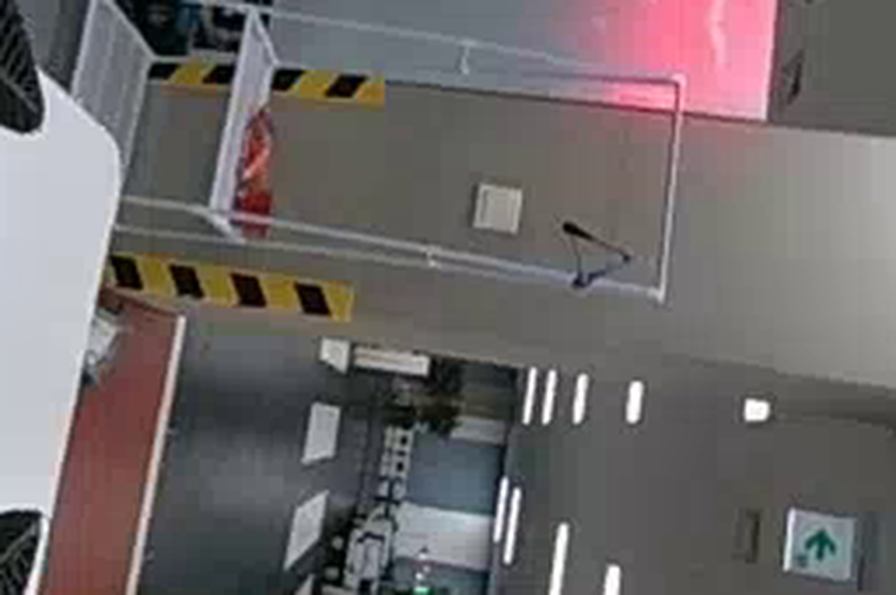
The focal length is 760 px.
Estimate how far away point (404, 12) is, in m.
2.20
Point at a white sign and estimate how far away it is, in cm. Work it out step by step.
Position in the image: (820, 533)
Opposite edges: (817, 575), (827, 516)
Apparent span = √((827 − 817)² + (575 − 516)²) = 60 px
Physical span ≈ 21.5 cm
Depth = focal length × physical span ÷ apparent span = 760 × 21.5 ÷ 60 = 272.3 cm
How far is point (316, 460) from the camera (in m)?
7.25
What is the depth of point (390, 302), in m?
2.13
